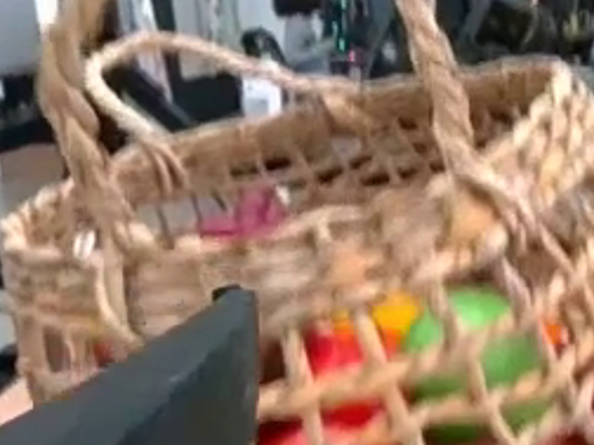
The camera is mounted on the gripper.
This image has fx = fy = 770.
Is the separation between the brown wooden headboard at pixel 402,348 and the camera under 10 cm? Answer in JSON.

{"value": null}

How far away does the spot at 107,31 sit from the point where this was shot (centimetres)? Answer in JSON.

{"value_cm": 75.2}

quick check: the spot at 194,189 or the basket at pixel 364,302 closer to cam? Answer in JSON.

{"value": "basket at pixel 364,302"}

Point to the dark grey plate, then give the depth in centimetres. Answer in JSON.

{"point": null, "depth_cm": null}

